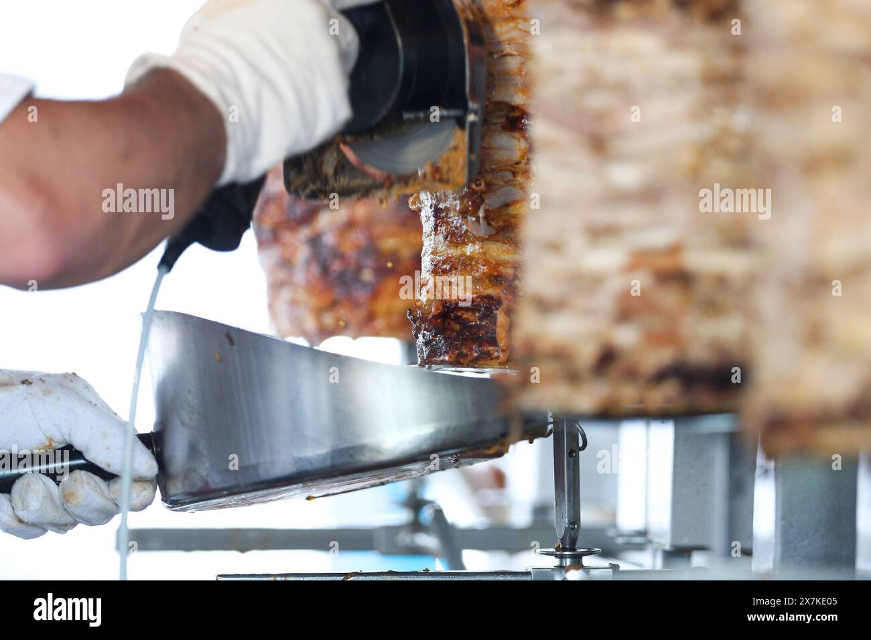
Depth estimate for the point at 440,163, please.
886 millimetres.
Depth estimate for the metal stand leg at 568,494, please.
1027 millimetres.
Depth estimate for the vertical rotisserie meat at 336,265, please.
1734 millimetres.
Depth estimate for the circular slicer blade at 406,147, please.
894 millimetres.
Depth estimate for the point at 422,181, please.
901 millimetres.
